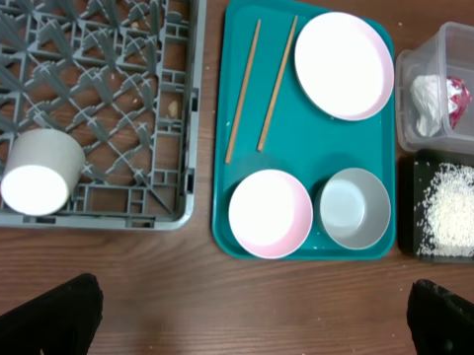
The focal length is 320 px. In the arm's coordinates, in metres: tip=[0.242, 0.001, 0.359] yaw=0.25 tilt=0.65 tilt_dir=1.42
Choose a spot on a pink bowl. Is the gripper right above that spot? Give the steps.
Pink bowl: at (271, 213)
Going straight down, the gripper lands at: (178, 235)
Gap right in the picture: about 0.127 m
Gap up in the picture: about 0.034 m
Picture right, in the arm's axes = (cos(yaw), sin(yaw)) = (cos(0.25), sin(0.25)) = (0.969, 0.247)
Picture up, in the arm's axes = (-sin(yaw), cos(yaw)) = (-0.247, 0.969)
Move = gap right * picture right + gap up * picture up = 0.127 * (0.969, 0.247) + 0.034 * (-0.247, 0.969) = (0.115, 0.064) m
Target = tip + move = (0.242, 0.001) + (0.115, 0.064) = (0.357, 0.065) m
Distance to move = sqrt(0.115^2 + 0.064^2) = 0.132 m
Lined up (within 0.02 m)? 0.132 >= 0.02, so no
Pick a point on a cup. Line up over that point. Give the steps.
Cup: at (47, 157)
Going straight down, the gripper lands at: (178, 235)
Gap right in the picture: about -0.139 m
Gap up in the picture: about 0.083 m
Picture right, in the arm's axes = (cos(yaw), sin(yaw)) = (cos(0.25), sin(0.25)) = (0.969, 0.247)
Picture up, in the arm's axes = (-sin(yaw), cos(yaw)) = (-0.247, 0.969)
Move = gap right * picture right + gap up * picture up = -0.139 * (0.969, 0.247) + 0.083 * (-0.247, 0.969) = (-0.155, 0.046) m
Target = tip + move = (0.242, 0.001) + (-0.155, 0.046) = (0.087, 0.047) m
Distance to move = sqrt((-0.155)^2 + 0.046^2) = 0.162 m
Lined up before the move (within 0.02 m)? 0.162 >= 0.02, so no
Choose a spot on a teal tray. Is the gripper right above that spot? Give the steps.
Teal tray: at (319, 144)
Going straight down, the gripper lands at: (178, 235)
Gap right in the picture: about 0.215 m
Gap up in the picture: about 0.147 m
Picture right, in the arm's axes = (cos(yaw), sin(yaw)) = (cos(0.25), sin(0.25)) = (0.969, 0.247)
Picture up, in the arm's axes = (-sin(yaw), cos(yaw)) = (-0.247, 0.969)
Move = gap right * picture right + gap up * picture up = 0.215 * (0.969, 0.247) + 0.147 * (-0.247, 0.969) = (0.172, 0.196) m
Target = tip + move = (0.242, 0.001) + (0.172, 0.196) = (0.414, 0.197) m
Distance to move = sqrt(0.172^2 + 0.196^2) = 0.261 m
Lined up (within 0.02 m)? 0.261 >= 0.02, so no
